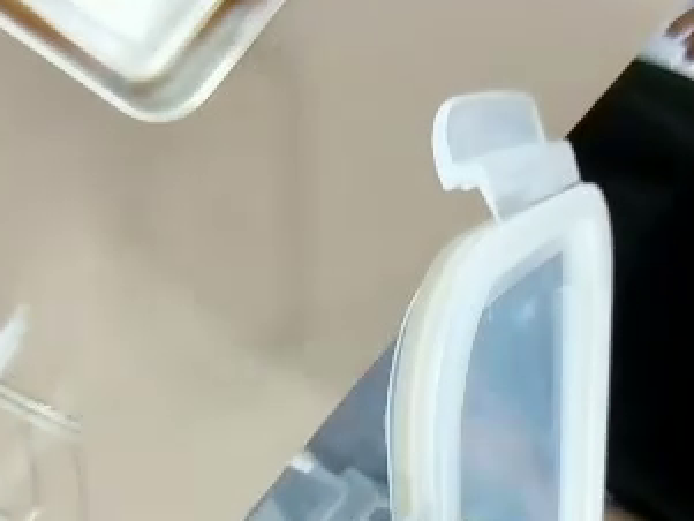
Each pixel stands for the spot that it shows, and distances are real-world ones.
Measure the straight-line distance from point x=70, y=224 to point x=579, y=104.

~358 millimeters

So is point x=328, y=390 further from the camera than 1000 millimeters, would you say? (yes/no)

no

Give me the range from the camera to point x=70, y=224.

~472 millimeters

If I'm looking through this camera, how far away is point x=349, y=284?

~568 millimeters

